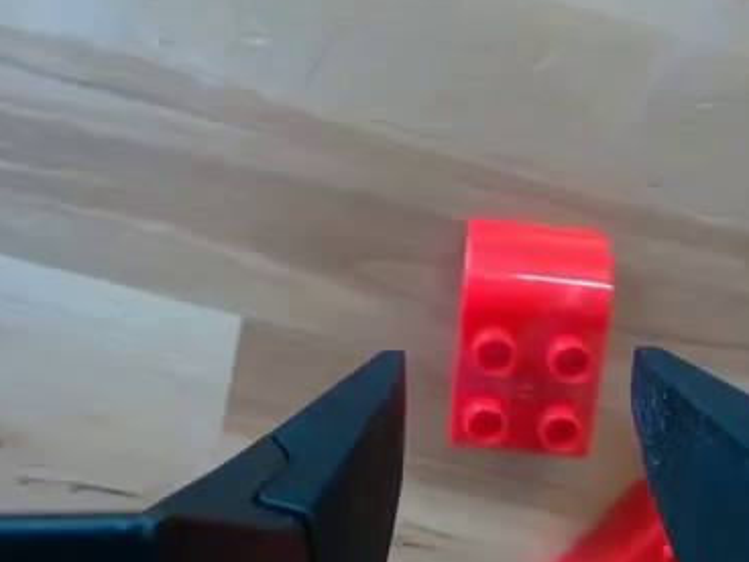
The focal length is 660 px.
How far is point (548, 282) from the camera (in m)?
0.141
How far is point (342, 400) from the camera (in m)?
0.084
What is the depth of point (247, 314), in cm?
16.3
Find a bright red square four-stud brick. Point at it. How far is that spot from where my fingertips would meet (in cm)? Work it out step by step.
Where the fingertips would meet: at (528, 373), depth ≈ 10.9 cm
Bright red square four-stud brick: at (536, 363), depth ≈ 14.3 cm
Ahead = object depth - fingertip depth = 14.3 - 10.9 = 3.4 cm
Right of the fingertips ≈ 0.5 cm
Down from the fingertips ≈ 0.4 cm
Straight-line distance = √(ahead² + right² + down²) = √(3.4² + 0.5² + 0.4²) = 3.5 cm
